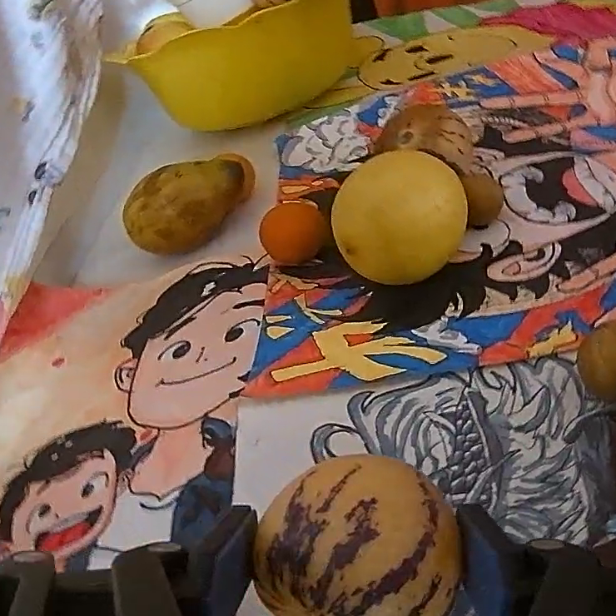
Q1. What gripper opening do I need for the yellow round fruit near x=398, y=214?
A1. 5.7 cm

Q2. how far away is the yellow bowl near x=235, y=75 from the yellow round fruit near x=398, y=214
A2. 24.9 cm

Q3. Is the yellow bowl near x=235, y=75 farther from the camera than the yellow purple-striped melon near x=356, y=553, or is it the other way around?
A3. the yellow bowl

